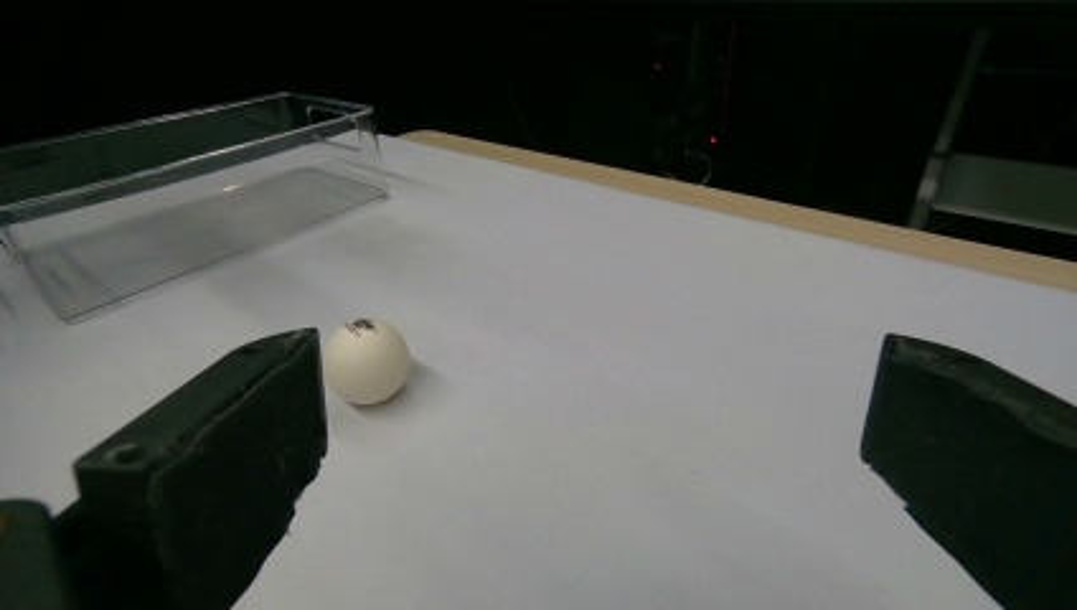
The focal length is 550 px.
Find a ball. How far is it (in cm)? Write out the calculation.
Position in the image: (369, 364)
Opposite edges: (368, 318), (368, 405)
Size in pixels = 405 - 318 = 87 px
True size ≈ 3.9 cm
Distance = focal length · true size / size in pixels = 550 · 3.9 / 87 = 24.7 cm
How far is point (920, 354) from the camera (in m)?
0.078
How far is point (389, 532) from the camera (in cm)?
20.7
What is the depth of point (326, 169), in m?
0.450
